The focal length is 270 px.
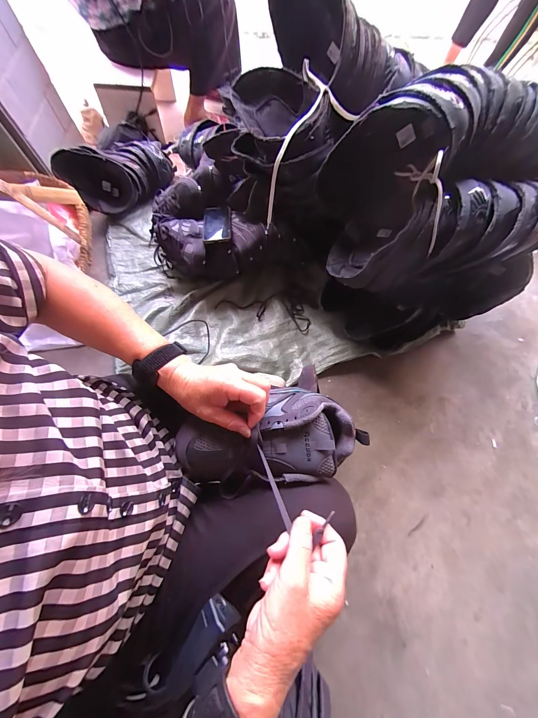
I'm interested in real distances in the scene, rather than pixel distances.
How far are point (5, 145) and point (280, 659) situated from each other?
1.24 metres

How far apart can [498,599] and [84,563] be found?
948 millimetres

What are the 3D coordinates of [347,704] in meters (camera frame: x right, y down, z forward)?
(0.175, 0.771, 0.601)

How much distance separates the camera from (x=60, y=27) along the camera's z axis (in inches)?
35.13

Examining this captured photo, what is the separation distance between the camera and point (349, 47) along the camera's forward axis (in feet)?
1.70

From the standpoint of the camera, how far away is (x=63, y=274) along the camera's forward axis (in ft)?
0.99

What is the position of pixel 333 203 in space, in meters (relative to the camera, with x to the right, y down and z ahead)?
(0.150, -0.365, 0.635)

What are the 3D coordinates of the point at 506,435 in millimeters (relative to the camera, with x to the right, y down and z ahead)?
(698, 225, 796)

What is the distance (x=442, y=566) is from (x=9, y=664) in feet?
2.81

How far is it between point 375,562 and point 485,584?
0.878 feet

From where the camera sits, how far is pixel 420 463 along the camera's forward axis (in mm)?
761

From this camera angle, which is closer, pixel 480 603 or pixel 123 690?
pixel 123 690

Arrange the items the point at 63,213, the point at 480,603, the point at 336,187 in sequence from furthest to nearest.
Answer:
the point at 63,213 > the point at 480,603 > the point at 336,187

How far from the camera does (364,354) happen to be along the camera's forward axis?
0.82 m

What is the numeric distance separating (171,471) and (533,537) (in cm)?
95.1

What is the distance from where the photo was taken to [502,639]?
636 mm

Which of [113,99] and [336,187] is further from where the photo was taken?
[113,99]

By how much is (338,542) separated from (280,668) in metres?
0.10

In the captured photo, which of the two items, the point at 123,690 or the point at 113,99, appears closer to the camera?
the point at 123,690

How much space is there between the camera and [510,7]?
123.7cm

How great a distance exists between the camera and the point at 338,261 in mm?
600

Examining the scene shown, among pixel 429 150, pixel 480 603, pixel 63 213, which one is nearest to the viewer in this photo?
pixel 429 150

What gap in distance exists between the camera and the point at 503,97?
45.5 centimetres
